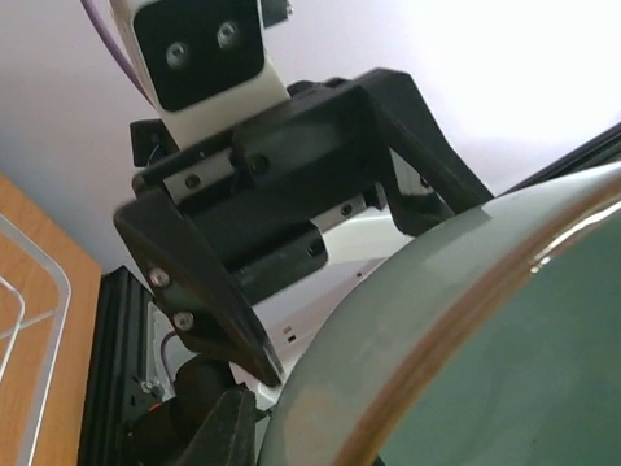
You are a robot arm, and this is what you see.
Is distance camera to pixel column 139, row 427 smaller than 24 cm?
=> no
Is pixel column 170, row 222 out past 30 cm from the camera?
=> no
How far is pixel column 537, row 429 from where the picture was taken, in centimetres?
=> 12.5 cm
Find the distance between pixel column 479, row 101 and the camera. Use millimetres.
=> 816 mm
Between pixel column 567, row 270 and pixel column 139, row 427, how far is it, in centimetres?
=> 49.0 cm
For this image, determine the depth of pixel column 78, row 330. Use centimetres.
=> 55.9 cm
